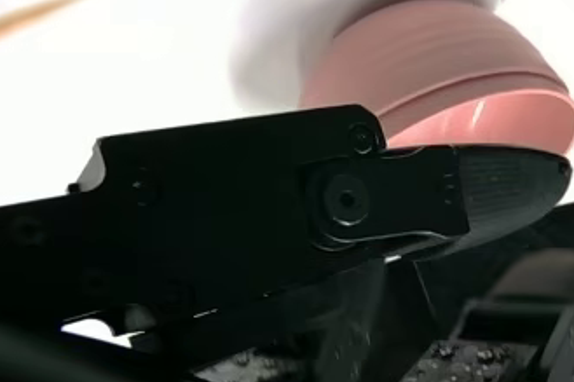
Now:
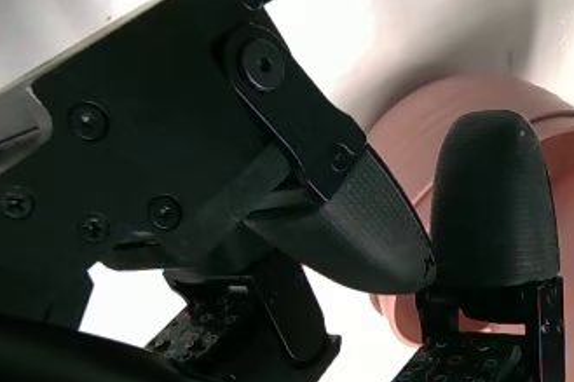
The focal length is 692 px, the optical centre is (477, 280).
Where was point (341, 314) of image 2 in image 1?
hidden
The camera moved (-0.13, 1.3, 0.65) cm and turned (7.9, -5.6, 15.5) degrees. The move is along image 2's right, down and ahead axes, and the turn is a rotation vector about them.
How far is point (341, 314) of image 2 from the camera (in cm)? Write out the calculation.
Same point in image 1: hidden, so can't triangulate
Depth ≈ 42.9 cm
